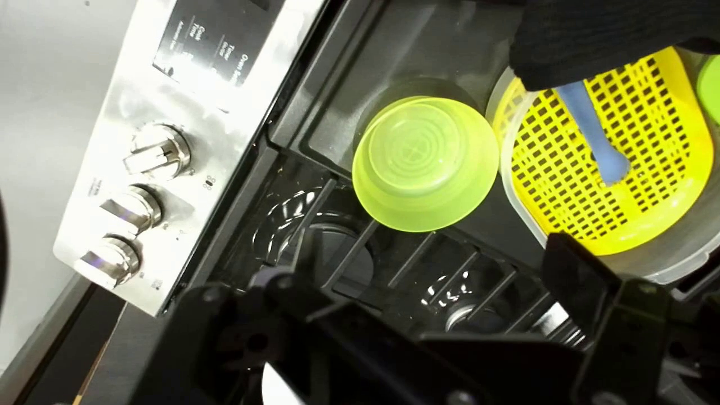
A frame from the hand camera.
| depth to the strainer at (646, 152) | 14.4 inches |
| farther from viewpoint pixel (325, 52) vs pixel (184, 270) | Pixel (184, 270) |
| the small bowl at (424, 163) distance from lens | 14.6 inches |
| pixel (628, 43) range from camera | 8.6 inches |
